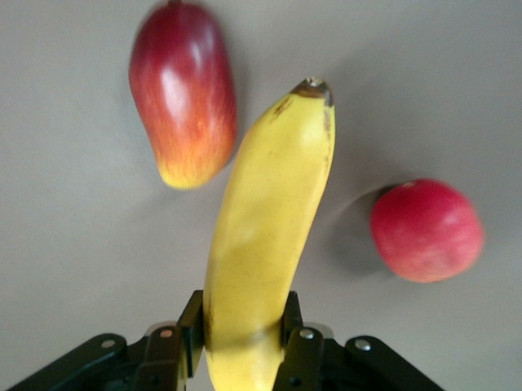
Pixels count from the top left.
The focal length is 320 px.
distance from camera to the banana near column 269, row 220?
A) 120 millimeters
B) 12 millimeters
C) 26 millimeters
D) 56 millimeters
A)
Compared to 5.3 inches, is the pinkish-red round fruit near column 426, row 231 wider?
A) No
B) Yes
A)
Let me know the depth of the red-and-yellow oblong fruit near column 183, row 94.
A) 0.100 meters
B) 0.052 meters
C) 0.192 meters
C)
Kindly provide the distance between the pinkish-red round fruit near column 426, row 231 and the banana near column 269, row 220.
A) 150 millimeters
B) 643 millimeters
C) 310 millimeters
A)
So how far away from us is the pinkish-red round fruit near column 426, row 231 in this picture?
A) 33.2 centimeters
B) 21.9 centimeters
B)
